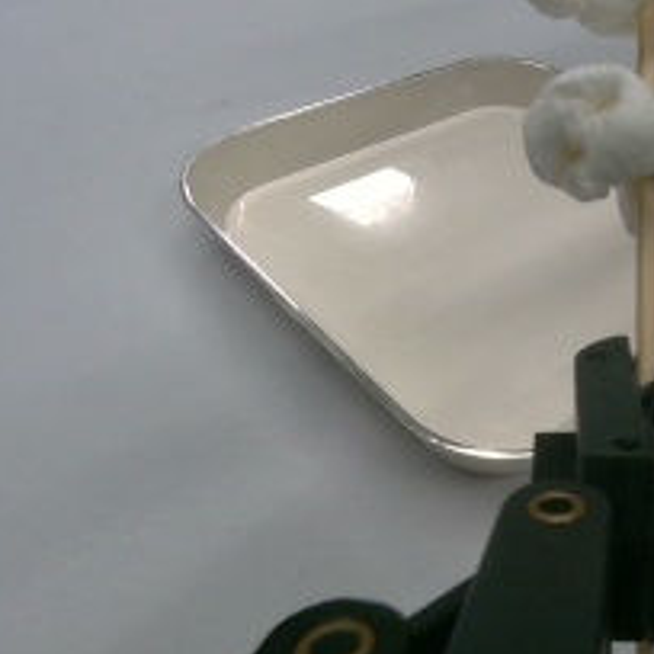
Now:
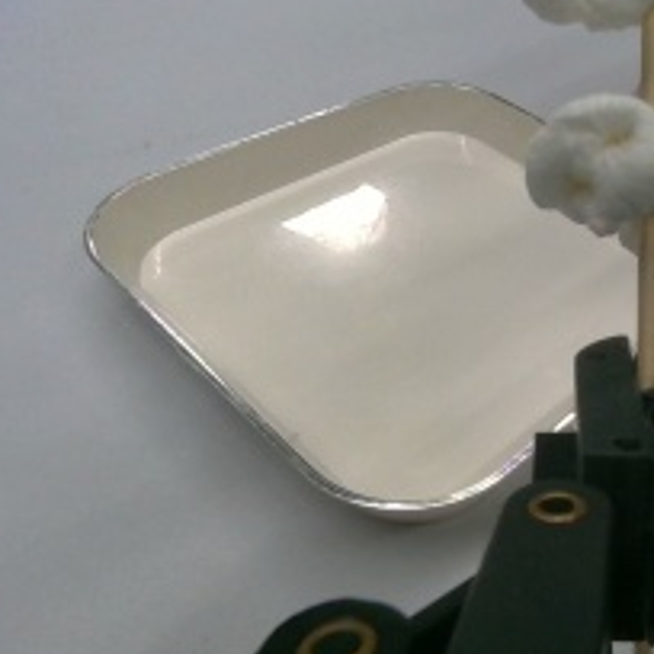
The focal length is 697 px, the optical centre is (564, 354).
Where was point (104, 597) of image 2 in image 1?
[207, 519]
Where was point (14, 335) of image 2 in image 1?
[112, 274]
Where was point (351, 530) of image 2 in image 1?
[433, 474]
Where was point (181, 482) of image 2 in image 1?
[273, 420]
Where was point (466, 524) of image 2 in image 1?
hidden
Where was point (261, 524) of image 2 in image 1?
[349, 463]
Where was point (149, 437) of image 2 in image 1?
[241, 376]
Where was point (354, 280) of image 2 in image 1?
[429, 243]
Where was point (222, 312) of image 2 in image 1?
[306, 265]
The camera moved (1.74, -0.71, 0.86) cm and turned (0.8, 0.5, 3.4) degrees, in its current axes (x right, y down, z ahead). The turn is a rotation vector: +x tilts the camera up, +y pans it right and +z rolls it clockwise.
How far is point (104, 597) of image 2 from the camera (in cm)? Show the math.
In image 1: (207, 519)
Lens distortion: small
With the camera's turn undone = (207, 519) rotated by (-0.8, -0.5, -3.4) degrees = (209, 551)
Shift in x = 209 − 104 = 105 px
Pixels from centre = 209 − 564 = -355 px
Depth = (focal length × move right − pixels from centre × move ahead) ÷ shift = (697 × 1.74 − (-355) × 0.86) ÷ 105 = (1212.78 − (-305.3)) ÷ 105 = 1518.08 ÷ 105 = 14.5 cm
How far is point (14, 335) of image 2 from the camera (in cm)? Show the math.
In image 1: (112, 274)
Lens distortion: too large to triangulate
Estimated depth ≈ 18.3 cm
